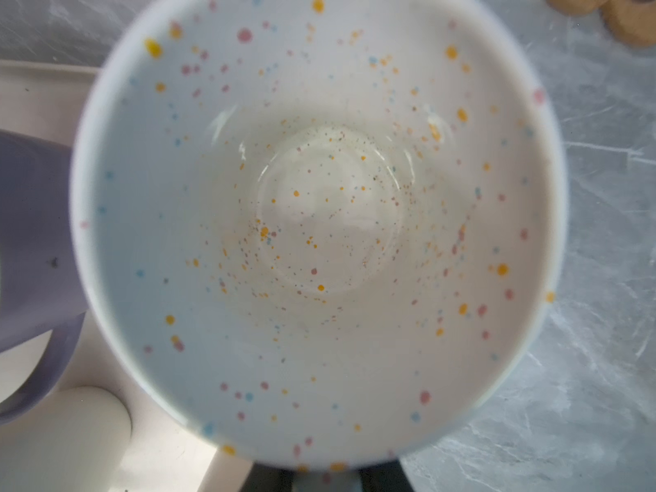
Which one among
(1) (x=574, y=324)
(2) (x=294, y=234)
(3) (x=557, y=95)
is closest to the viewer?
(2) (x=294, y=234)

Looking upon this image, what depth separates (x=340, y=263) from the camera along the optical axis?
14.1 cm

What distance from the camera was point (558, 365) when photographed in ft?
0.614

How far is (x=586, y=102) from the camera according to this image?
160 millimetres

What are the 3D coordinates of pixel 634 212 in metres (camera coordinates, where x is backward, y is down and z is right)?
(-0.170, -0.020, 0.194)

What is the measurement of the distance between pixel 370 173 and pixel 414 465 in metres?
0.197

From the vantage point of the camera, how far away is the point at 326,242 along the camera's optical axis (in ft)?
0.457

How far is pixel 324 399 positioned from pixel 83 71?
0.204 metres

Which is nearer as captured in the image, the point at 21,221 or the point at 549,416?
the point at 21,221

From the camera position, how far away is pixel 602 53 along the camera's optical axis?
155 millimetres

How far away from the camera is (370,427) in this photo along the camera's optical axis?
0.063 meters

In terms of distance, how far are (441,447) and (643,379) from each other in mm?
145

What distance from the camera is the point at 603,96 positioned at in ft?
0.522

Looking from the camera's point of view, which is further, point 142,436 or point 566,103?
point 142,436

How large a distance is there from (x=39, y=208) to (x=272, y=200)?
84 millimetres

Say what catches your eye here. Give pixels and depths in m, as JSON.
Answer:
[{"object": "grey marble worktop", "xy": [610, 255], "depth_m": 0.174}]

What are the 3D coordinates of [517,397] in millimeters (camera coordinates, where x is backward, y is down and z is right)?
(-192, 98, 132)

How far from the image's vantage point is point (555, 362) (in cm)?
18.7
